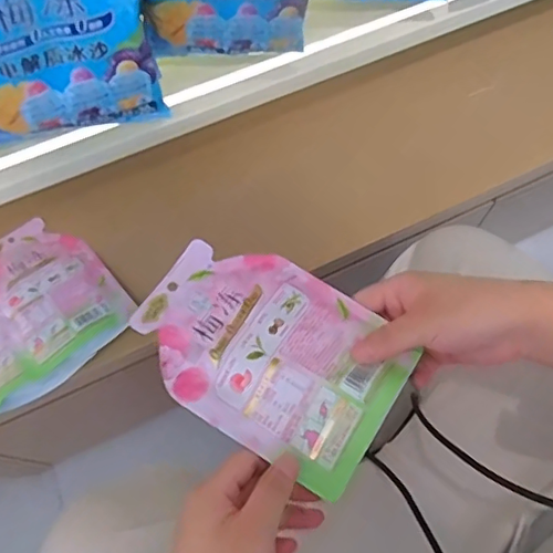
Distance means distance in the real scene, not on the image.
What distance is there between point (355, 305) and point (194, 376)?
0.127m

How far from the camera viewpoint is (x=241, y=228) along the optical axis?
3.074 ft

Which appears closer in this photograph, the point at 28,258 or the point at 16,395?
the point at 16,395

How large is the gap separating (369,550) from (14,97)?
18.99 inches

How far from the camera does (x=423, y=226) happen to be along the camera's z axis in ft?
2.629

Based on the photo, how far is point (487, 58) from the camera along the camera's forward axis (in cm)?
87.3

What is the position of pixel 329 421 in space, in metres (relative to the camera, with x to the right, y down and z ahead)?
(0.035, 0.095, 0.424)

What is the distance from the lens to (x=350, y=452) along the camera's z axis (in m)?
0.422

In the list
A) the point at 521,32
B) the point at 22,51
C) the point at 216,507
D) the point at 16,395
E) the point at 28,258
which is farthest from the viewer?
the point at 521,32

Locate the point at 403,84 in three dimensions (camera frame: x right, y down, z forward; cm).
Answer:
(18.6, -28.1, 88.7)

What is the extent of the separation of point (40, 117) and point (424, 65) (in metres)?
0.541

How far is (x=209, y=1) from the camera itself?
1.862ft

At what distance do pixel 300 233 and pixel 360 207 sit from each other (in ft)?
0.351

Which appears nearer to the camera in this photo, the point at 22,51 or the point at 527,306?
the point at 527,306

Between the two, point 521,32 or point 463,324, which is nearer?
point 463,324

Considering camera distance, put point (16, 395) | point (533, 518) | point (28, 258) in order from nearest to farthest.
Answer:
point (533, 518)
point (16, 395)
point (28, 258)

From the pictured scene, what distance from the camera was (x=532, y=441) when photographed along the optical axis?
1.661 feet

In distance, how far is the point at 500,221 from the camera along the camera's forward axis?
1147 mm

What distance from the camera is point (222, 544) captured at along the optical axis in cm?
36.8

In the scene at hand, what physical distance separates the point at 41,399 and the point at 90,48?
0.377 meters

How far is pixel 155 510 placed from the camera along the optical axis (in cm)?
54.1

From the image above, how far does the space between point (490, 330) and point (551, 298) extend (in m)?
0.045

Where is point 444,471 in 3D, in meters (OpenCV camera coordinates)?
(0.134, 0.155, 0.511)
